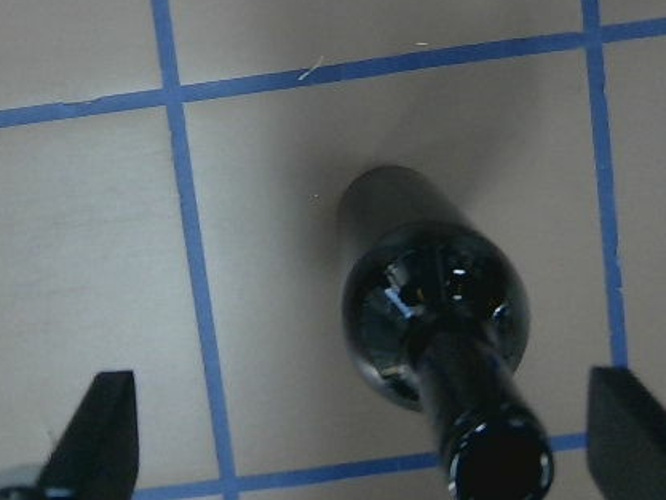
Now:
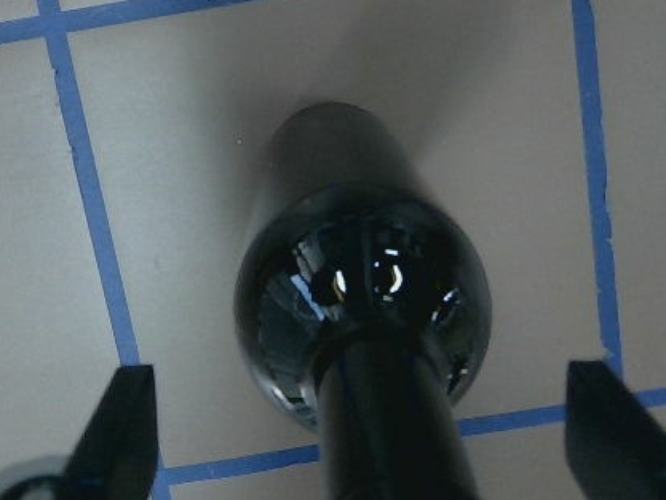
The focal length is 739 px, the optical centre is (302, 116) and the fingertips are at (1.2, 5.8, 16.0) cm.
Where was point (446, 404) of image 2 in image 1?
[510, 374]
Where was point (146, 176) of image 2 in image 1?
[238, 221]
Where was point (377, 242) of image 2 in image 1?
[448, 264]
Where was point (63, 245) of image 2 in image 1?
[166, 276]
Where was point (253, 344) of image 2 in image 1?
[357, 339]
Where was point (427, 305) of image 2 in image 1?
[484, 311]
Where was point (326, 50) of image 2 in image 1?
[390, 124]
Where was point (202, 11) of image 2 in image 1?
[291, 89]
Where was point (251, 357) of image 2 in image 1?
[355, 349]
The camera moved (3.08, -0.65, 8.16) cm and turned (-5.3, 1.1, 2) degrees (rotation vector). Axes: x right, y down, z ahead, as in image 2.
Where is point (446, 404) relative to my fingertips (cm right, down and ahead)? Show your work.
Match in image 1: (510, 374)
Lens distortion: small
With the camera's turn undone = (510, 374) rotated by (5.3, -1.1, -2) degrees = (497, 292)
Disparity in y = 292 - 404 = -112 px
Pixels from centre = 292 - 116 = 176 px
Depth = (focal length · move down - pixels from centre · move ahead) / disparity = (739 · (-0.65) - 176 · 8.16) / (-112) = (-480.35 - 1436.16) / (-112) = -1916.51 / (-112) = 17.1 cm
Right of the camera = (x - centre x) · depth / focal length = (446 - 302) · 17.1 / 739 = 3.3 cm
Down from the camera = (y - centre y) · depth / focal length = (404 - 116) · 17.1 / 739 = 6.7 cm
From the fingertips = (right, down, depth) - fingertips = (3.3, 6.7, 17.1) - (1.2, 5.8, 16.0) = (2.1, 0.9, 1.1) cm
Between the fingers? maybe
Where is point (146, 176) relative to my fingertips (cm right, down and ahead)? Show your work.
Match in image 1: (238, 221)
Lens distortion: small
With the camera's turn undone = (238, 221) rotated by (5.3, -1.1, -2) degrees = (227, 155)
Disparity in x = 227 - 146 = 81 px
Pixels from centre = 227 - 302 = -75 px
Depth = (focal length · move right - pixels from centre · move ahead) / disparity = (739 · 3.08 - (-75) · 8.16) / 81 = (2276.12 - (-612)) / 81 = 2888.12 / 81 = 35.7 cm
Right of the camera = (x - centre x) · depth / focal length = (146 - 302) · 35.7 / 739 = -7.5 cm
Down from the camera = (y - centre y) · depth / focal length = (176 - 116) · 35.7 / 739 = 2.9 cm
From the fingertips = (right, down, depth) - fingertips = (-7.5, 2.9, 35.7) - (1.2, 5.8, 16.0) = (-8.7, -2.9, 19.7) cm
Between the fingers? no
